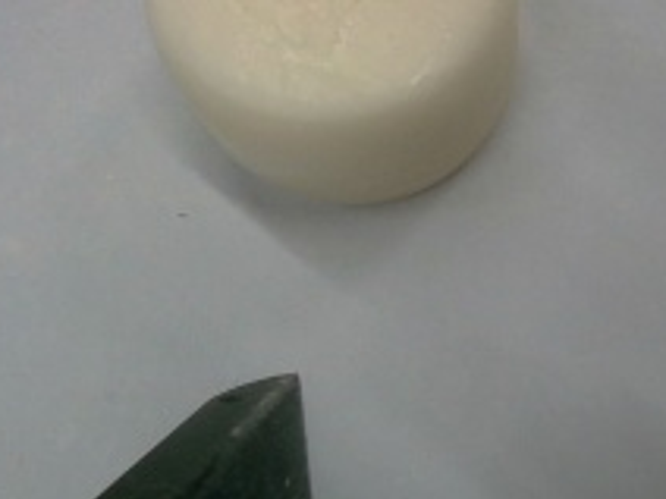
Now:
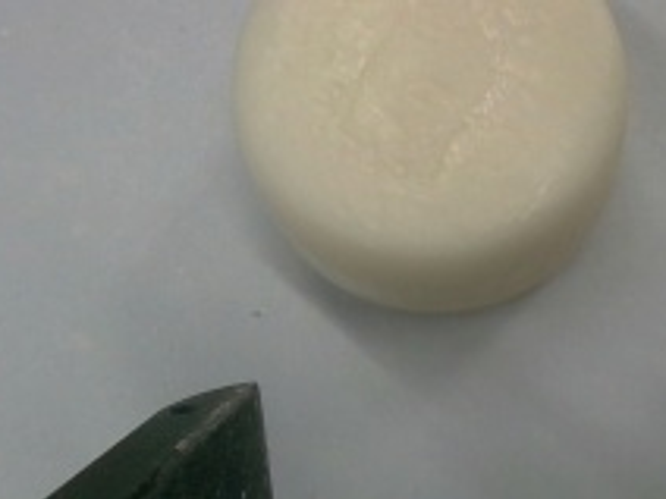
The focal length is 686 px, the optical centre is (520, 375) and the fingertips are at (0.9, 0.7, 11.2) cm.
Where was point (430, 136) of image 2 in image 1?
[326, 10]
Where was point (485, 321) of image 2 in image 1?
[397, 218]
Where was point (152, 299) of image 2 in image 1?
[83, 205]
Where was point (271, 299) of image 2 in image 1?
[196, 201]
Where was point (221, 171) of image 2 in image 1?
[146, 82]
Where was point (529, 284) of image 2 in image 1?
[434, 169]
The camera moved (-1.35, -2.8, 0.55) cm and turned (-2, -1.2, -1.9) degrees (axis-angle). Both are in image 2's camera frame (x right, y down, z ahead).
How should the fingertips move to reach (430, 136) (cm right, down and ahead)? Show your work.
In image 1: (326, 10)
Lens distortion: small
Without the rotation = (326, 10) rotated by (2, 1.2, 1.9) degrees = (351, -25)
Disparity in y = -25 − 136 = -161 px
Pixels from centre = -25 − 375 = -400 px
Depth = (focal length × move down − pixels from centre × move ahead) ÷ disparity = (686 × (-2.8) − (-400) × 0.55) ÷ (-161) = (-1920.8 − (-220)) ÷ (-161) = -1700.8 ÷ (-161) = 10.6 cm
Right of the camera = (x − centre x) × depth ÷ focal length = (430 − 520) × 10.6 ÷ 686 = -1.4 cm
Down from the camera = (y − centre y) × depth ÷ focal length = (136 − 375) × 10.6 ÷ 686 = -3.7 cm
From the fingertips = (right, down, depth) − fingertips = (-1.4, -3.7, 10.6) − (0.9, 0.7, 11.2) = (-2.3, -4.4, -0.6) cm
Would the fingertips close on that exact spot? no
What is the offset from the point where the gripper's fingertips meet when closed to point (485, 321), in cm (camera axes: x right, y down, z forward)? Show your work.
In image 1: (397, 218)
Lens distortion: small
Without the rotation = (397, 218) rotated by (2, 1.2, 1.9) degrees = (416, 189)
Disparity in y = 189 − 321 = -132 px
Pixels from centre = 189 − 375 = -186 px
Depth = (focal length × move down − pixels from centre × move ahead) ÷ disparity = (686 × (-2.8) − (-186) × 0.55) ÷ (-132) = (-1920.8 − (-102.3)) ÷ (-132) = -1818.5 ÷ (-132) = 13.8 cm
Right of the camera = (x − centre x) × depth ÷ focal length = (485 − 520) × 13.8 ÷ 686 = -0.7 cm
Down from the camera = (y − centre y) × depth ÷ focal length = (321 − 375) × 13.8 ÷ 686 = -1.1 cm
From the fingertips = (right, down, depth) − fingertips = (-0.7, -1.1, 13.8) − (0.9, 0.7, 11.2) = (-1.6, -1.8, 2.6) cm
Would the fingertips close on that exact spot? no
